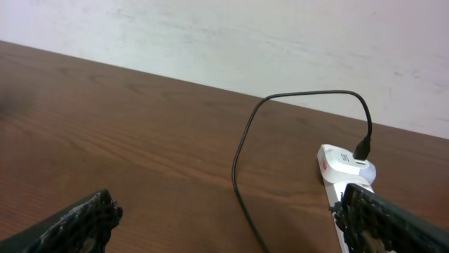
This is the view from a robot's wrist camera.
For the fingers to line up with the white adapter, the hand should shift 17.2 centimeters right.
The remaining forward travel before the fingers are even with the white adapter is 19.3 centimeters.
